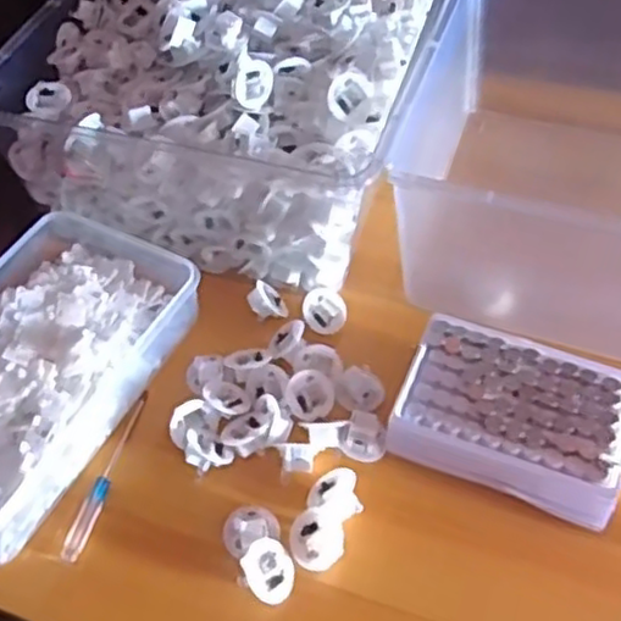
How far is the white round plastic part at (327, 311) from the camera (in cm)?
57.0
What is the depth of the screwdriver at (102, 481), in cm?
50.4
